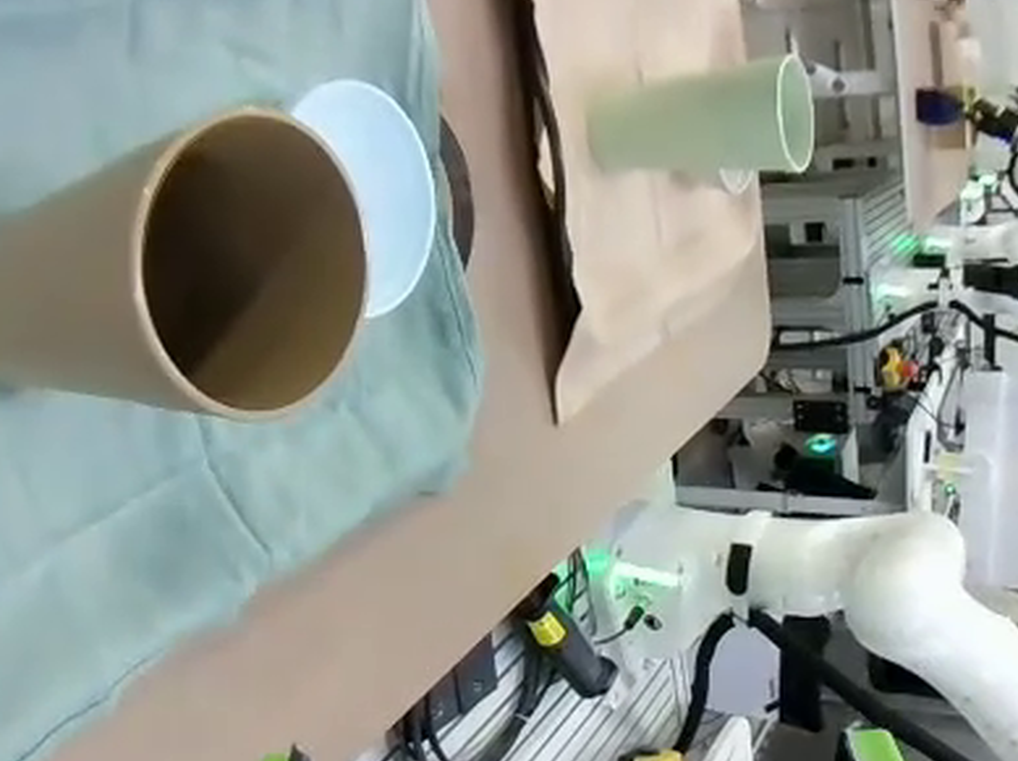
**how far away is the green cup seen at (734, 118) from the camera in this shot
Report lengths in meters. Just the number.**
0.640

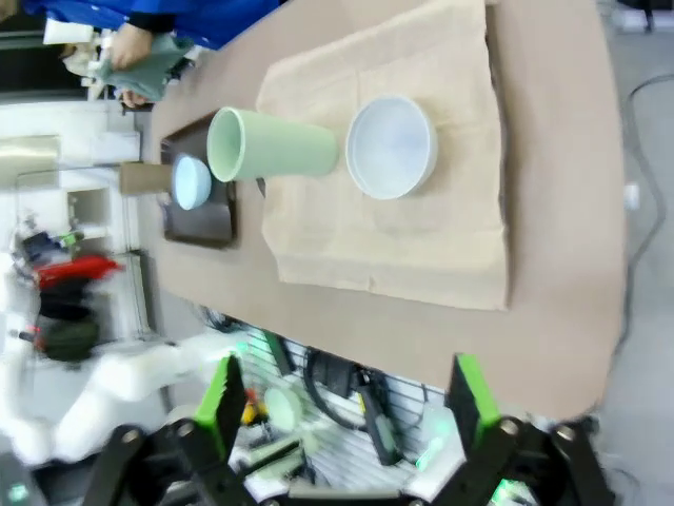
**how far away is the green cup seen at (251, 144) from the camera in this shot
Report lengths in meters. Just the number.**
0.401

